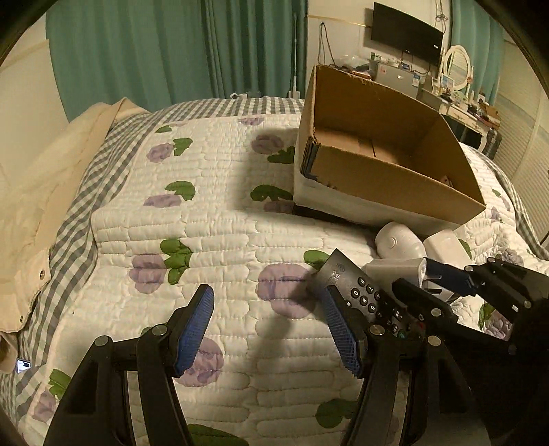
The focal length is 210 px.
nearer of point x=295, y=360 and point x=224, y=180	point x=295, y=360
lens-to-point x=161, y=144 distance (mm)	275
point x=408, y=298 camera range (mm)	121
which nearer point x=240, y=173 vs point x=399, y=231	point x=399, y=231
